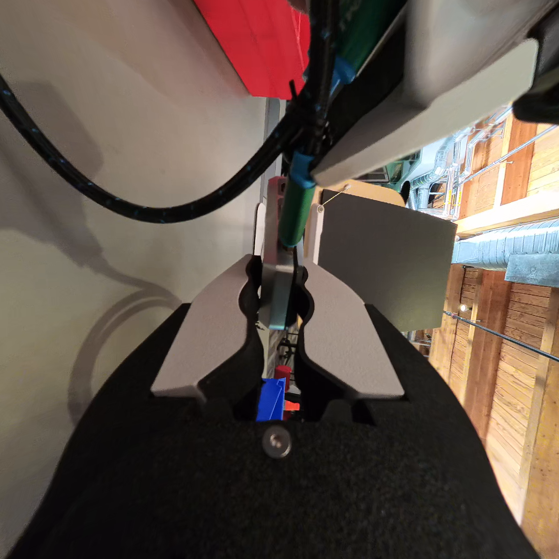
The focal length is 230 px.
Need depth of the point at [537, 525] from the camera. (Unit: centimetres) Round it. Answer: 248 centimetres
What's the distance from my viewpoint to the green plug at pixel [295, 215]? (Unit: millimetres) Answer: 89 millimetres
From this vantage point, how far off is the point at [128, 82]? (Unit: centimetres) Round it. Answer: 18 centimetres
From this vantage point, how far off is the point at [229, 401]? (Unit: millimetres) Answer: 70 millimetres
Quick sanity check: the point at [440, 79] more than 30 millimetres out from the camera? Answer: Yes
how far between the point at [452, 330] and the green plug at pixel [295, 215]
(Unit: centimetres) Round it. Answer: 595 centimetres
